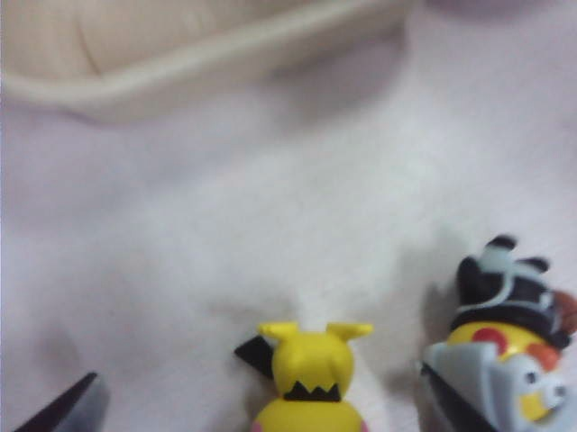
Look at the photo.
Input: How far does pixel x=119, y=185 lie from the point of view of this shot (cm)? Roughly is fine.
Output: 14 centimeters.
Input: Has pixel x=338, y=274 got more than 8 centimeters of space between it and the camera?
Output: Yes.
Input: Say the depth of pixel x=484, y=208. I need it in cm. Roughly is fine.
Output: 15 centimeters.
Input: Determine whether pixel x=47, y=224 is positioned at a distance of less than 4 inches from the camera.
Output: No.
